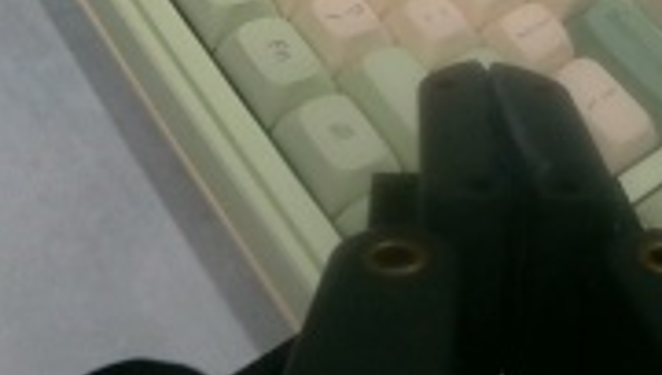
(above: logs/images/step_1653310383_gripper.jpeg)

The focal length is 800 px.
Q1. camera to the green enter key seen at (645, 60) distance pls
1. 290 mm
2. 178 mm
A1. 2

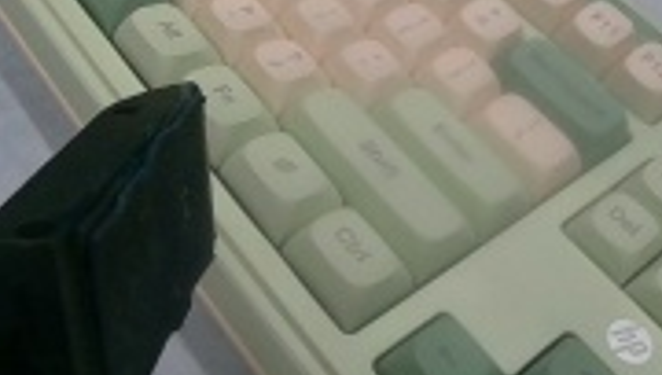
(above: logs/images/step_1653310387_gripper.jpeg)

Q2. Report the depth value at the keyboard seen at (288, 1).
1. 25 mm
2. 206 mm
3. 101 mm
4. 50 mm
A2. 2

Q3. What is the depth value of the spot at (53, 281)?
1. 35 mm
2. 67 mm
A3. 2

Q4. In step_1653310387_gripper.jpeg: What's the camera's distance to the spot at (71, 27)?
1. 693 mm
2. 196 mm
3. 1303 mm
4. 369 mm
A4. 2

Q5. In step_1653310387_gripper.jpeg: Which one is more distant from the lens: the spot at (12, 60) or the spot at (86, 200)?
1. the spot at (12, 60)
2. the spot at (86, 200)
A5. 1

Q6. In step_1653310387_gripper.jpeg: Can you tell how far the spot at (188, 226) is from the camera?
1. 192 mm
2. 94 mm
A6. 2

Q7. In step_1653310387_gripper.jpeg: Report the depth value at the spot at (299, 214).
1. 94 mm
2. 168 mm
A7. 2

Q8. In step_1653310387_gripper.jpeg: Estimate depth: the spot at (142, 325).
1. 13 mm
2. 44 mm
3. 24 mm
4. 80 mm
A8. 4

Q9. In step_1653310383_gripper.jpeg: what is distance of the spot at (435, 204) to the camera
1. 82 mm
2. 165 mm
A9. 1

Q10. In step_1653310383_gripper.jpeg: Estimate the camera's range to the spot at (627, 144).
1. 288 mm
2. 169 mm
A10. 2

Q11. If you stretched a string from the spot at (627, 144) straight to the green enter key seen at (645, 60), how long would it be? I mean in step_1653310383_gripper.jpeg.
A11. 24 mm.

